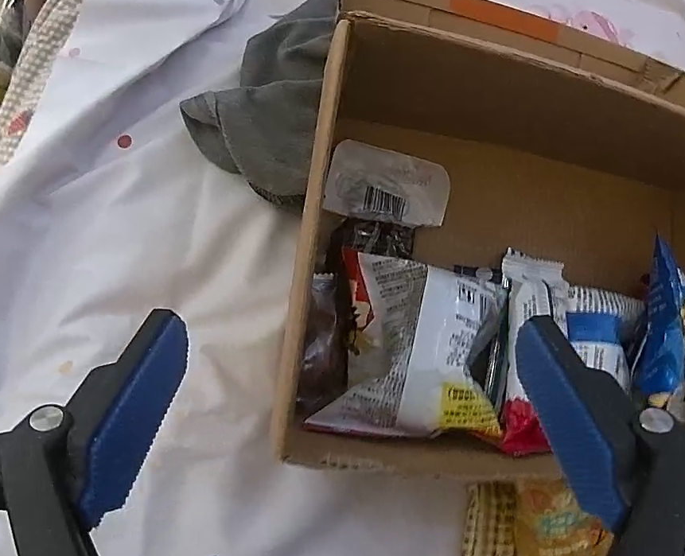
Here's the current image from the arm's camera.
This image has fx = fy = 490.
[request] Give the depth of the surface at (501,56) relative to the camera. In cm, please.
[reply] 19.4
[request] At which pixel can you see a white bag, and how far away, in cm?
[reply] (419,355), 21.1cm
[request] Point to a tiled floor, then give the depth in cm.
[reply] Not found
